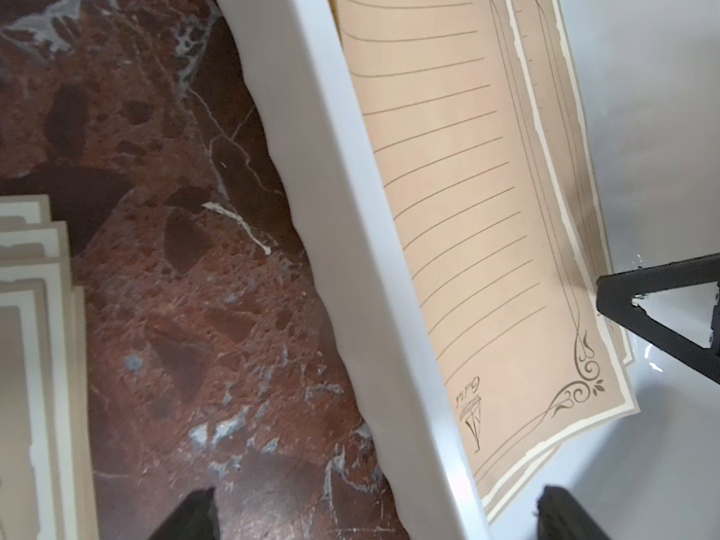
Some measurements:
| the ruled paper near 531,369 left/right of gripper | Right |
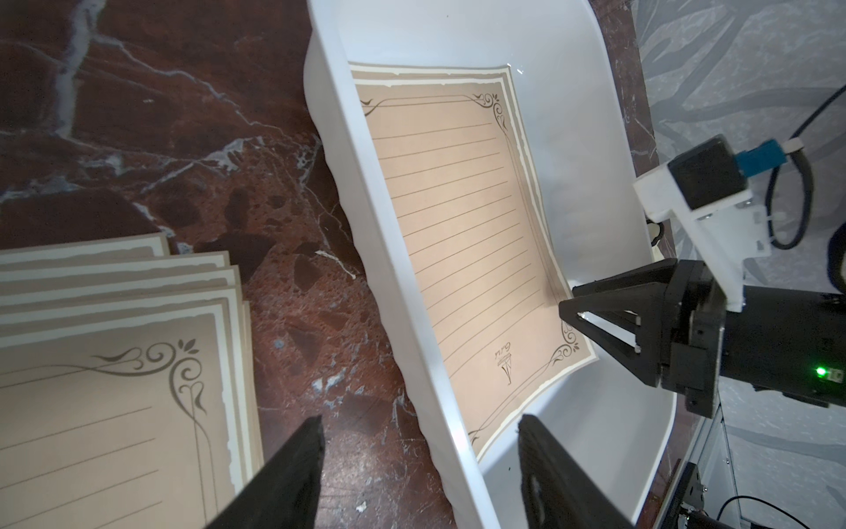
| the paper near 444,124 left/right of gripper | Right |
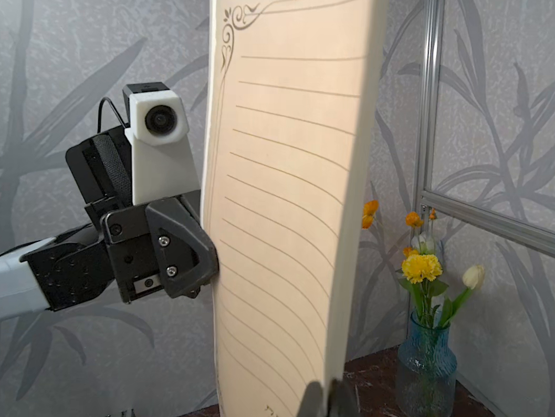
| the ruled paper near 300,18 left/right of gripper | Left |
